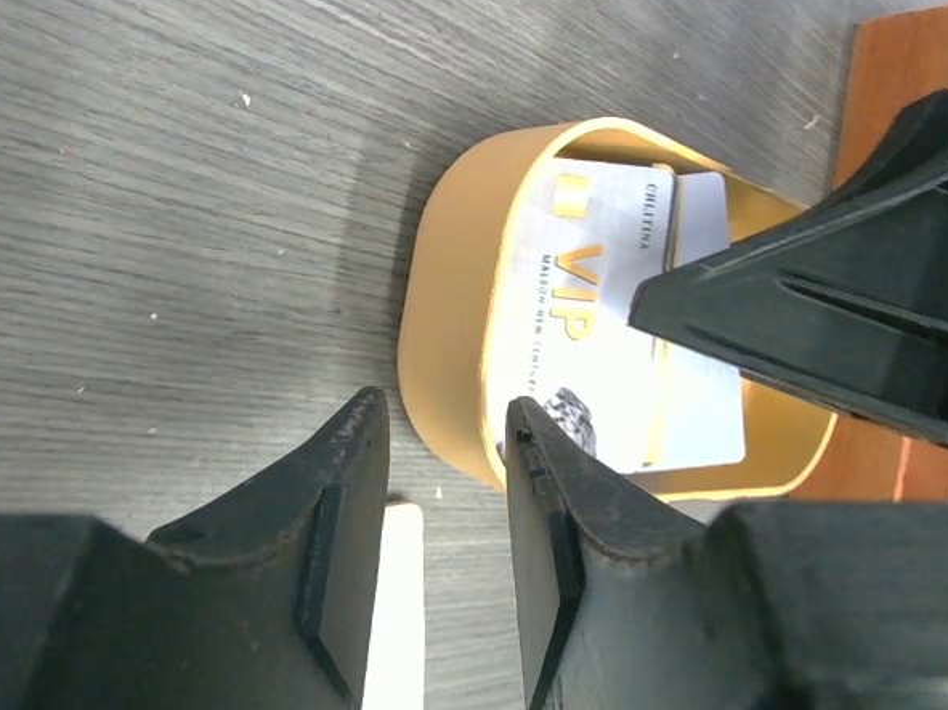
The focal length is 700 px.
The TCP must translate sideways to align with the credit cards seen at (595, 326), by 4.1 centimeters to the right.
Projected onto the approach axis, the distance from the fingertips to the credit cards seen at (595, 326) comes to 4.2 centimeters.
